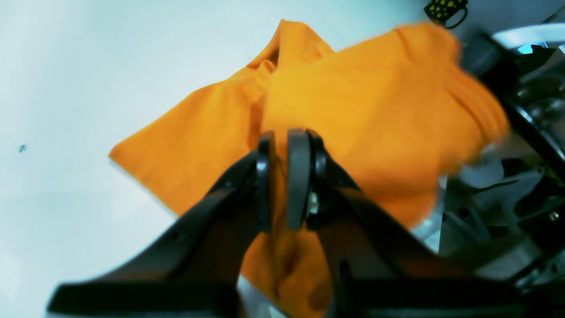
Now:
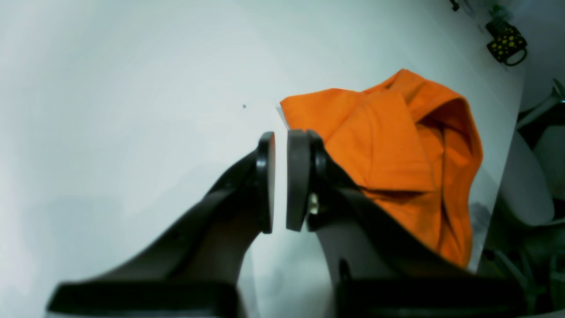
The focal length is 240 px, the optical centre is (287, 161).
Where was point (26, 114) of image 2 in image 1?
out of view
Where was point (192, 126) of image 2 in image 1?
out of view
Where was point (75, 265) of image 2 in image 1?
out of view
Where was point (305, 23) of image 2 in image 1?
out of view
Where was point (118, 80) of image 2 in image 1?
out of view
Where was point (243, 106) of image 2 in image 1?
[23, 147]
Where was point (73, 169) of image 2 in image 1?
out of view
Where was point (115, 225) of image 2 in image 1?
out of view
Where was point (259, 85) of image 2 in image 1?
[67, 100]
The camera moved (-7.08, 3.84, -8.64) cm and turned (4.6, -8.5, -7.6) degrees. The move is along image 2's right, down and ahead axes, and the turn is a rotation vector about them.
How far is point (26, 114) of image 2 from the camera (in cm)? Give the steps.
Match in image 1: out of view, so can't triangulate
Depth ≈ 14.9 cm
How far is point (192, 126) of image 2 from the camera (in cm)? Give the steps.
Match in image 1: out of view, so can't triangulate
Depth ≈ 19.4 cm
